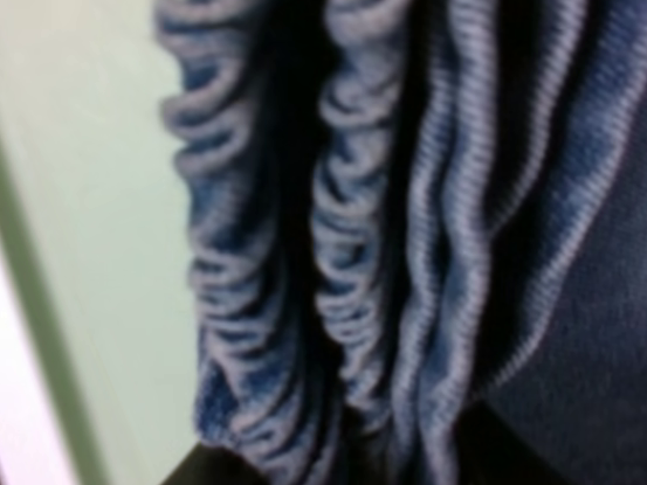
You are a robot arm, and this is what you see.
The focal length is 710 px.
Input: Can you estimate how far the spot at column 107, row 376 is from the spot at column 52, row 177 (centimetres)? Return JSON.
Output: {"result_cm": 7.4}
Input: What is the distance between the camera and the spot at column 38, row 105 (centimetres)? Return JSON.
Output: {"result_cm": 23.6}
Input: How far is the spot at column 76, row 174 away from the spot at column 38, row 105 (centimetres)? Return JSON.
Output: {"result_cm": 2.6}
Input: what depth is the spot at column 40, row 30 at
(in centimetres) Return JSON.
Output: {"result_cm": 22.8}
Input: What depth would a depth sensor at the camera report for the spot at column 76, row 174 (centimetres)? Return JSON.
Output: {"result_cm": 24.0}
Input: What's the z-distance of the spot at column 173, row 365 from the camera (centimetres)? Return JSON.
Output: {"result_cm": 25.0}
